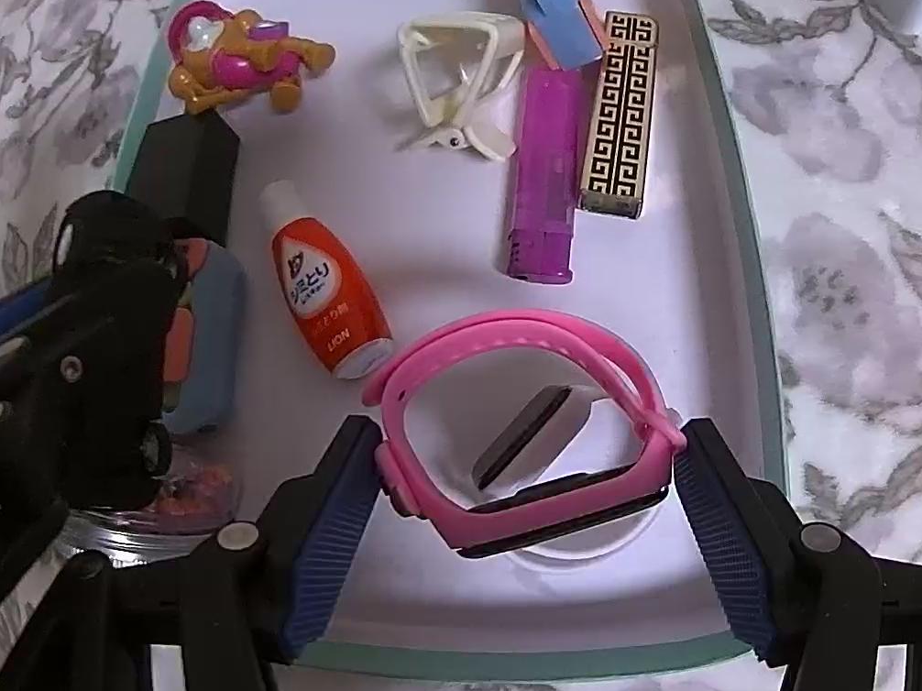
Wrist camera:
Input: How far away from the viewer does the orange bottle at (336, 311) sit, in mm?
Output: 163 millimetres or so.
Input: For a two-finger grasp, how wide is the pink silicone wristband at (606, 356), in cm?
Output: Around 5.9 centimetres across.
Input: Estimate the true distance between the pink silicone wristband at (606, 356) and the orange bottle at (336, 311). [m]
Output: Close to 0.087 metres.
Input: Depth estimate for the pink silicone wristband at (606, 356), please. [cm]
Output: Roughly 11.6 centimetres.
